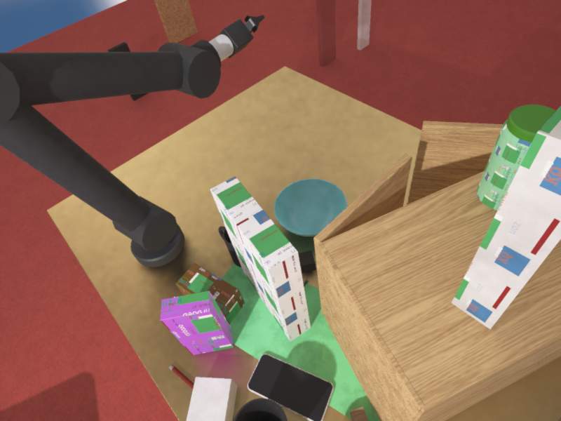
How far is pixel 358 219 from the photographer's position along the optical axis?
2.138 feet

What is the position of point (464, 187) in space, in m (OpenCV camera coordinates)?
(0.303, -0.038, 0.617)

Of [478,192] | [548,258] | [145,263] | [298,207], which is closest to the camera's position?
[548,258]

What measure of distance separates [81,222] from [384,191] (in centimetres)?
87.1

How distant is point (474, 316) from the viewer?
478 millimetres

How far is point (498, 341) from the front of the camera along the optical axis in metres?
0.461

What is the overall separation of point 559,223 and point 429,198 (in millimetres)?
305

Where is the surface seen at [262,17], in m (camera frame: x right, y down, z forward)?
(-0.045, -0.486, 0.944)

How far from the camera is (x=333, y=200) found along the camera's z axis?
98.6 centimetres

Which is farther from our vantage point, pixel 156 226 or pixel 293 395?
pixel 156 226

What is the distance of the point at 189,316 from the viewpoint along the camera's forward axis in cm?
65.9

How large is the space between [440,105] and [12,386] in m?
2.737

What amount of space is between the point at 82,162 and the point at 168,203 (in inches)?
16.25

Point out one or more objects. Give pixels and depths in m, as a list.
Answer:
- pen (181,376): 0.763 m
- bowl (308,205): 1.010 m
- phone (291,387): 0.723 m
- block (306,262): 0.869 m

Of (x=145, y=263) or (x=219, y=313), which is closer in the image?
(x=219, y=313)

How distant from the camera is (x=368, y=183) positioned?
1039mm

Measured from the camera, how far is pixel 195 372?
2.538 feet

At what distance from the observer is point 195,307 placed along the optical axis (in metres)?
0.662
